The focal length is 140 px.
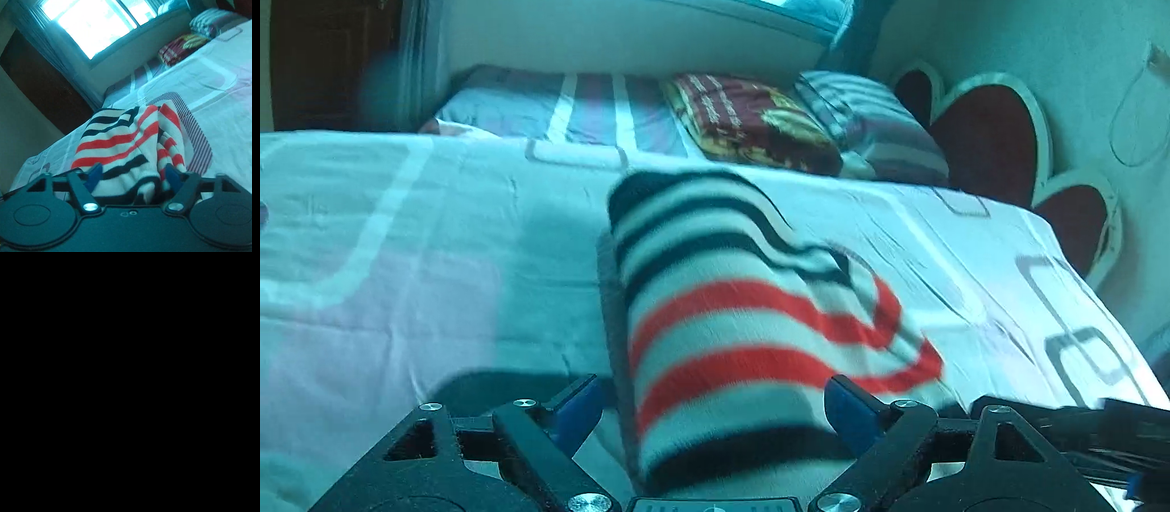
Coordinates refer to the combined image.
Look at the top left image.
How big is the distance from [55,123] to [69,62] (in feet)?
3.931

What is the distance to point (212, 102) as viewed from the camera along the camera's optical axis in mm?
245

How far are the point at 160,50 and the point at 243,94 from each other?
140.4 cm

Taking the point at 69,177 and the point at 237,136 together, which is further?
the point at 237,136

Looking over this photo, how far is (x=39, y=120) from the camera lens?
2216 mm

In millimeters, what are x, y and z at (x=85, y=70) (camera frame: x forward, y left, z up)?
(1884, 570, 780)

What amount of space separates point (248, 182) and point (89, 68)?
6.802ft

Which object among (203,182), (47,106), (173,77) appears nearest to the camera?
(203,182)

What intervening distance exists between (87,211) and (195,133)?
0.224m

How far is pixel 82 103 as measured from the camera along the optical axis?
85.39 inches

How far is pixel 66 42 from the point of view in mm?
1652

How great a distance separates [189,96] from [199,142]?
0.450 feet

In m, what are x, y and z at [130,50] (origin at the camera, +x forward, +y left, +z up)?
(1.716, -0.041, 0.996)

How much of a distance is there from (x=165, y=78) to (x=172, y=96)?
0.122 meters

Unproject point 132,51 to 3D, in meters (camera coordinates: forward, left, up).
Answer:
(1.722, -0.082, 0.982)

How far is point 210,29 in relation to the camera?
0.924m

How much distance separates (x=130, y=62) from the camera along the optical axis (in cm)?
180.3

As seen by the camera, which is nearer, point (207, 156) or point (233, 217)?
point (233, 217)

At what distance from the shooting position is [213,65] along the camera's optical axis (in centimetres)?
31.5

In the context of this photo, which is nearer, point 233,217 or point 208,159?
point 233,217

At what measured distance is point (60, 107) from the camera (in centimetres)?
223.1

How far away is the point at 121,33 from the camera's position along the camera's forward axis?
1.762 m

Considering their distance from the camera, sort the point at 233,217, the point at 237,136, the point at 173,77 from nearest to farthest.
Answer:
the point at 233,217, the point at 237,136, the point at 173,77
